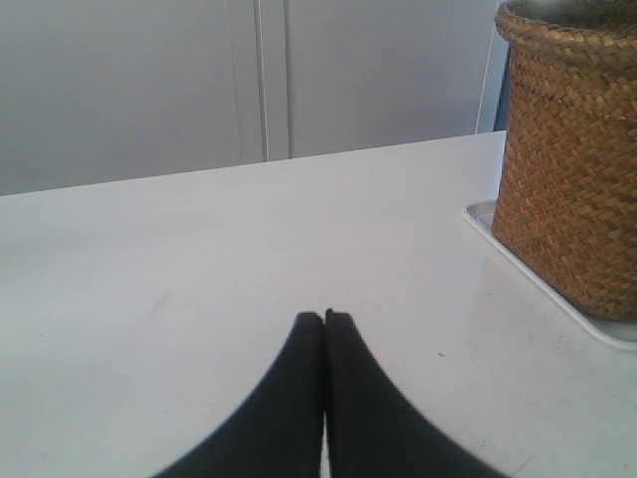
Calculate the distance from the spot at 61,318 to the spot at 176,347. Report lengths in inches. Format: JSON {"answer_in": 4.6}
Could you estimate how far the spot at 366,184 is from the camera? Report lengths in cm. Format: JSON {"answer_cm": 69.2}
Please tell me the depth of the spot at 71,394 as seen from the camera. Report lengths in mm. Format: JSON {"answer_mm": 358}
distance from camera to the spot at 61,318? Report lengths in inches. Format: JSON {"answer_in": 17.2}
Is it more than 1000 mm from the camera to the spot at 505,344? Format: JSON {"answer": false}
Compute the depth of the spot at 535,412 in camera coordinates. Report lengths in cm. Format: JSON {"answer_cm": 34.1}
